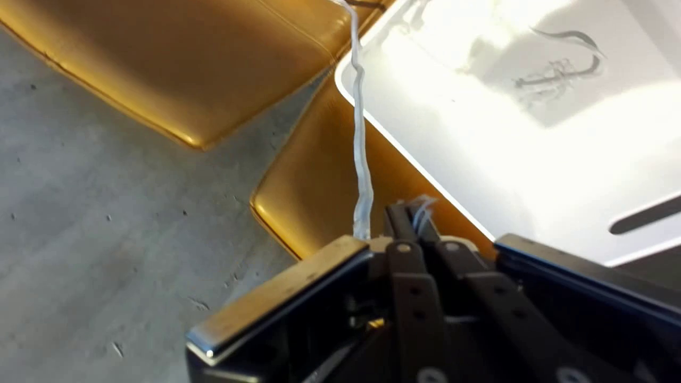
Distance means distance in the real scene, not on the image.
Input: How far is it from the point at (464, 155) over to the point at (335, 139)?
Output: 19.0 centimetres
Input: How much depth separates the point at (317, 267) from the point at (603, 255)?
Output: 34.7 centimetres
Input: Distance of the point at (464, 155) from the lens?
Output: 56.8 centimetres
